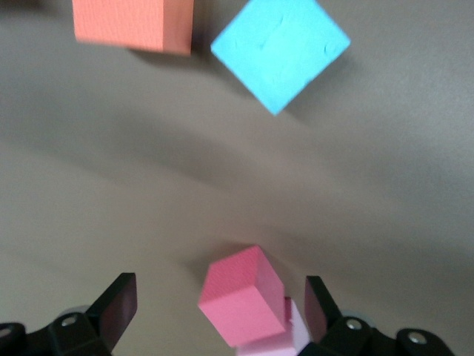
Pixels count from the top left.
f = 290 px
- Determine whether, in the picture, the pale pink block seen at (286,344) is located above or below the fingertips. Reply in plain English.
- The pale pink block seen at (286,344) appears below the fingertips in the picture.
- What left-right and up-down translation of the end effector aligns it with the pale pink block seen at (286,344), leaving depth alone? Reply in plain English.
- 0.055 metres to the right and 0.101 metres down in the gripper's frame.
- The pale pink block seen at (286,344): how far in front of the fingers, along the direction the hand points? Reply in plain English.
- Estimated 0.096 metres.
